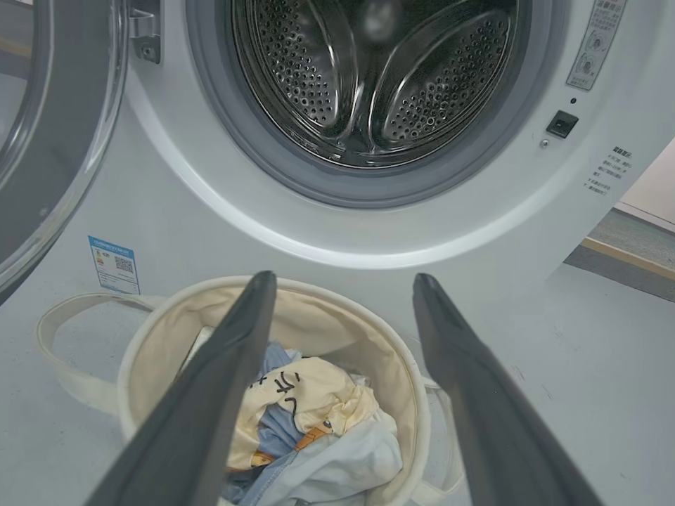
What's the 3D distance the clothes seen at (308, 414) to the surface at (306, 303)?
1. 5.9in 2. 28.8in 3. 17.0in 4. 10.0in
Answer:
1
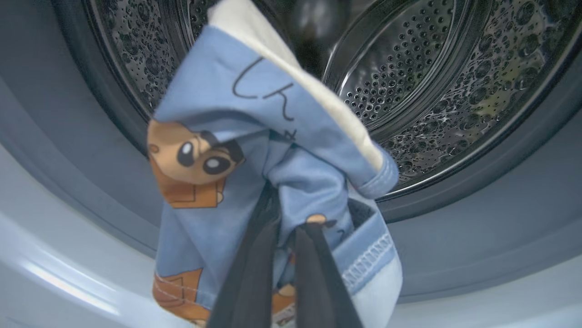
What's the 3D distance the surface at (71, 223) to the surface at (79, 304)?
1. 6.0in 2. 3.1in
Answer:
2
